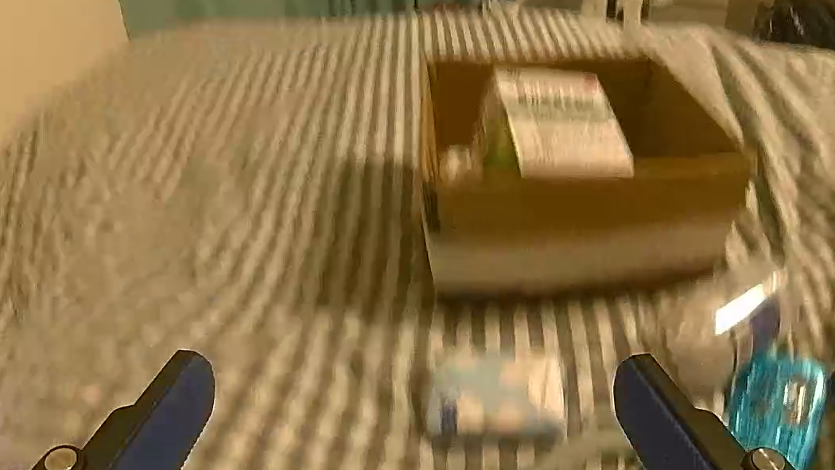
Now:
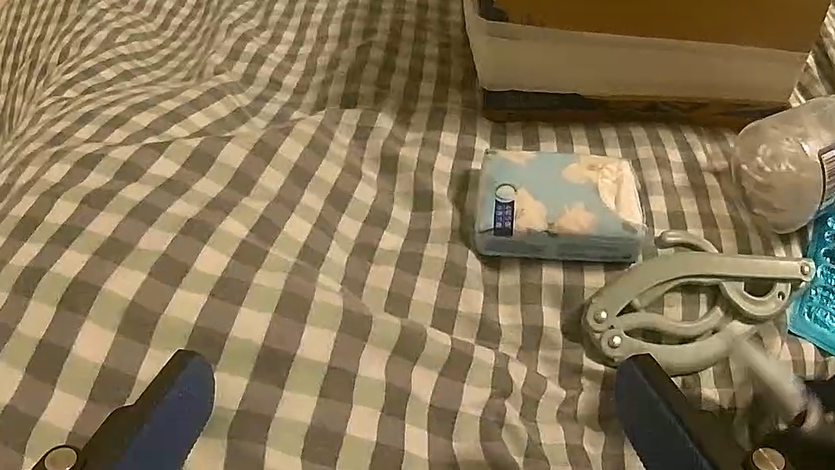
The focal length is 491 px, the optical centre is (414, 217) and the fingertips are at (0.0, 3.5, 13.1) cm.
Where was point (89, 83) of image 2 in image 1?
[94, 273]
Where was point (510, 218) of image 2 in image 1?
[454, 421]
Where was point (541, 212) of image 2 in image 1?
[479, 412]
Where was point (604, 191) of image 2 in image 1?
[533, 390]
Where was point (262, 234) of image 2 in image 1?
[255, 445]
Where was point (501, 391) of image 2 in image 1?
out of view
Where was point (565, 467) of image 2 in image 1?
out of view
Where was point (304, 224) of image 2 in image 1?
[289, 433]
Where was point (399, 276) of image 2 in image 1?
[366, 468]
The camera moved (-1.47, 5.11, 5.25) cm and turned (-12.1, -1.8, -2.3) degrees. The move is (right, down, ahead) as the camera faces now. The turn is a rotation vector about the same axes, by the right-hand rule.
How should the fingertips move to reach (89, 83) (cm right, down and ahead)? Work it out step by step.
In image 1: (94, 273)
Lens distortion: too large to triangulate
Depth by eye ≈ 24.7 cm
Right of the camera ≈ -20.1 cm
Down from the camera ≈ -8.3 cm
Offset = (right, down, depth) − fingertips = (-20.1, -8.3, 24.7) − (0.0, 3.5, 13.1) = (-20.1, -11.8, 11.6) cm
Between the fingers? no
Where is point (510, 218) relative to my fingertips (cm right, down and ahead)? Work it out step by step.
In image 1: (454, 421)
Lens distortion: too large to triangulate
Depth by eye ≈ 20.0 cm
Right of the camera = (x − centre x) × depth / focal length = (510 − 414) × 20.0 / 491 = 3.9 cm
Down from the camera = (y − centre y) × depth / focal length = (218 − 217) × 20.0 / 491 = 0.0 cm
Offset = (right, down, depth) − fingertips = (3.9, 0.0, 20.0) − (0.0, 3.5, 13.1) = (3.9, -3.5, 6.9) cm
Between the fingers? no
